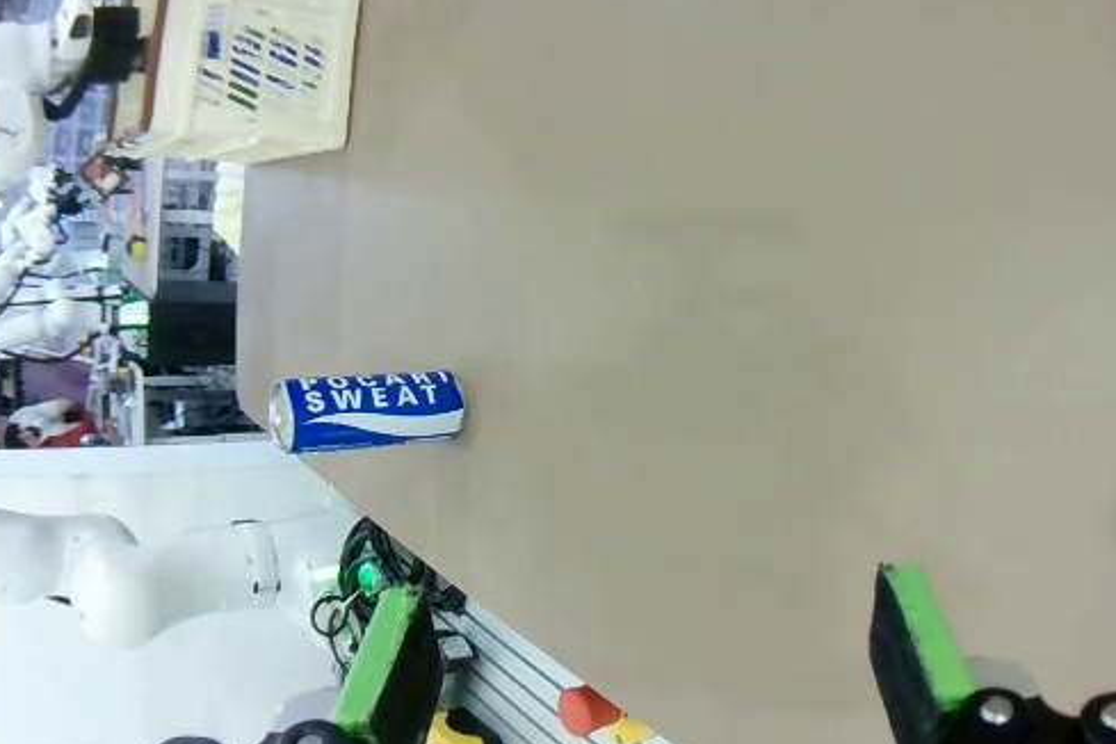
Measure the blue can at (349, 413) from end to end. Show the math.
Real size ≈ 12.6 cm
Opposite edges: (269, 417), (463, 408)
Apparent size = √((463 − 269)² + (417 − 408)²) = 194 px
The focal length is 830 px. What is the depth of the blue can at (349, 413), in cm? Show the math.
Distance = focal length × real size / apparent size = 830 × 12.6 / 194 = 53.9 cm
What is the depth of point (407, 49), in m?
0.65
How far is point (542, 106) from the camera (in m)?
0.49
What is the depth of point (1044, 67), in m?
0.24
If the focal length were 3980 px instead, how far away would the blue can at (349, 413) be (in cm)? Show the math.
Distance = focal length × real size / apparent size = 3980 × 12.6 / 194 = 258.5 cm
